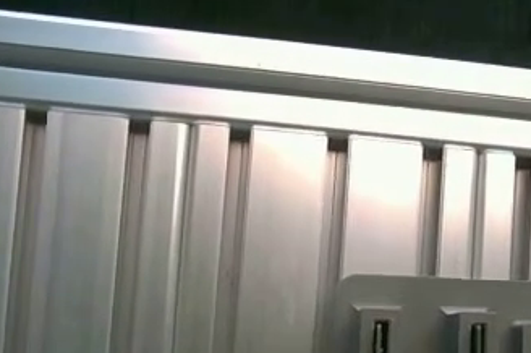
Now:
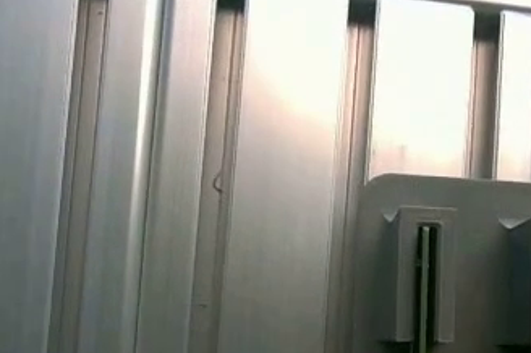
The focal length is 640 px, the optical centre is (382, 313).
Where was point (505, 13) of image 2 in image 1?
[447, 147]
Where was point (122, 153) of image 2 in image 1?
[159, 258]
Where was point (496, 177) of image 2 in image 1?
[439, 269]
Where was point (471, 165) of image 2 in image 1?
[421, 263]
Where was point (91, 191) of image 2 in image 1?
[136, 287]
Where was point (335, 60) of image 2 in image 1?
[318, 186]
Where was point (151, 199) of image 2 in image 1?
[180, 293]
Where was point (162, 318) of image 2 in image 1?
out of view
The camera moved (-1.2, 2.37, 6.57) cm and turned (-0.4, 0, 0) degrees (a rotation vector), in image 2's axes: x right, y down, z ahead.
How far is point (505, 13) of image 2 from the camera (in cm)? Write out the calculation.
Match in image 1: (447, 147)
Lens distortion: small
With the camera's turn undone = (447, 147) rotated by (0.4, 0, 0) degrees = (447, 142)
Shift in y = 142 − 13 = 129 px
Pixels from centre = 142 − 313 = -171 px
Depth = (focal length × move down − pixels from centre × move ahead) ÷ shift = (640 × 2.37 − (-171) × 6.57) ÷ 129 = (1516.8 − (-1123.47)) ÷ 129 = 2640.27 ÷ 129 = 20.5 cm
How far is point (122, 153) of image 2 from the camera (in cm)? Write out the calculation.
Match in image 1: (159, 258)
Lens distortion: small
With the camera's turn undone = (159, 258) rotated by (0.4, 0, 0) degrees = (159, 253)
Shift in y = 253 − 153 = 100 px
Pixels from centre = 253 − 313 = -60 px
Depth = (focal length × move down − pixels from centre × move ahead) ÷ shift = (640 × 2.37 − (-60) × 6.57) ÷ 100 = (1516.8 − (-394.2)) ÷ 100 = 1911 ÷ 100 = 19.1 cm
